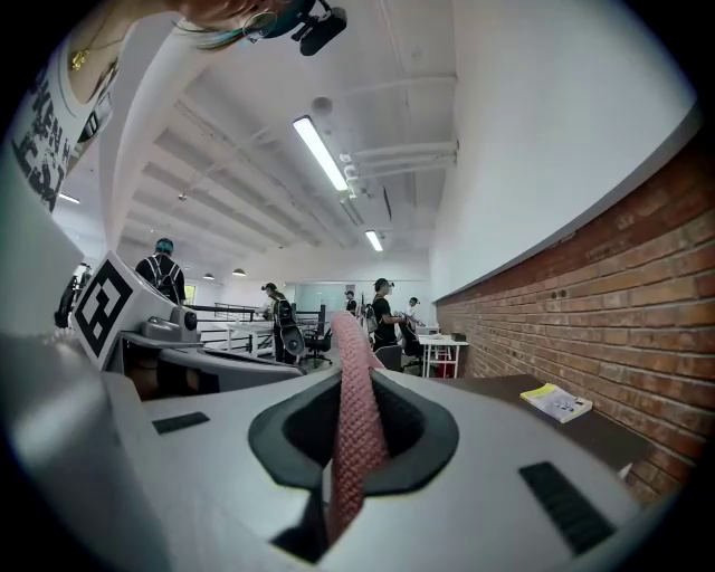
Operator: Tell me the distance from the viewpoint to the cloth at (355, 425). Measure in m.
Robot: 0.070 m.
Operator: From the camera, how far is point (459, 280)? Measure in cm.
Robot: 196.0 cm.
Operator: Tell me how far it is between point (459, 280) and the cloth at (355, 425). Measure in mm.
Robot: 2270 mm.
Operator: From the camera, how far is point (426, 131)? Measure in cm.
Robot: 154.8 cm.
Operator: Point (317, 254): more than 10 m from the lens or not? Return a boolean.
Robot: False
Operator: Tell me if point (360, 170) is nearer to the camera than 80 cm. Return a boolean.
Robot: False
